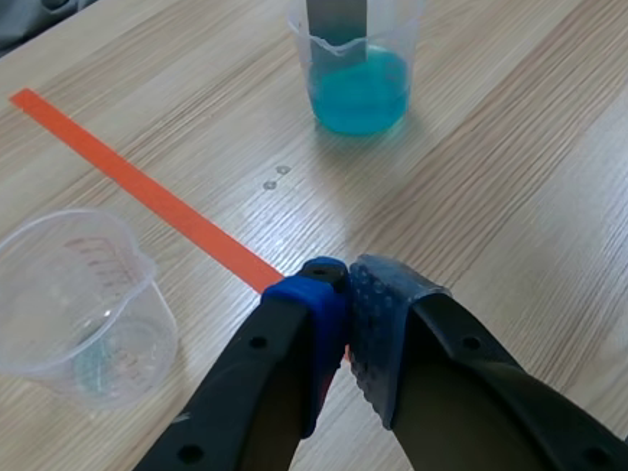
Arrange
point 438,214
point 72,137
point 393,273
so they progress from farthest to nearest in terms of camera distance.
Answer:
point 72,137 → point 438,214 → point 393,273

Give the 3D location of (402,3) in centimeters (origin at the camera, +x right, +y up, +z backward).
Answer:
(6.3, 16.6, -41.4)

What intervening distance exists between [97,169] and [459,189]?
0.908ft

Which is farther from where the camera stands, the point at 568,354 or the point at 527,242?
the point at 527,242

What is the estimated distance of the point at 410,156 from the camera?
1.402 feet

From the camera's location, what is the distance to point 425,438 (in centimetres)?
8.2

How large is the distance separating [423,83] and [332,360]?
0.417 metres

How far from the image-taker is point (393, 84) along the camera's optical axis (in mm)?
408

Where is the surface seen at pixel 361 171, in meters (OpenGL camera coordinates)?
(0.035, 0.047, -0.423)

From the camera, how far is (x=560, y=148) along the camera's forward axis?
16.63 inches

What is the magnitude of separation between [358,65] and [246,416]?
13.86 inches

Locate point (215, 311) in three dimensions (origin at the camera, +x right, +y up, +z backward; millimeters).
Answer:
(-63, -49, -359)

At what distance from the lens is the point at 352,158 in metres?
0.431

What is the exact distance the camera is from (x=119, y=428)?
1.040 ft

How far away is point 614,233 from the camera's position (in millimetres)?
375

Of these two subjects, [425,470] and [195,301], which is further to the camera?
[195,301]

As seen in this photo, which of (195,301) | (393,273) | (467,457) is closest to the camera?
(467,457)

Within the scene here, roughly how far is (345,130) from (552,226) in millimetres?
162

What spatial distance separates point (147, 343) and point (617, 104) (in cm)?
38.9

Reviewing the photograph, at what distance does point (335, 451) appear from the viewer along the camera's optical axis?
30.2 cm

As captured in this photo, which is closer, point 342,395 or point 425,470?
point 425,470

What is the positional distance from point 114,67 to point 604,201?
0.424 m

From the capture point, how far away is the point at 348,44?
0.371 meters
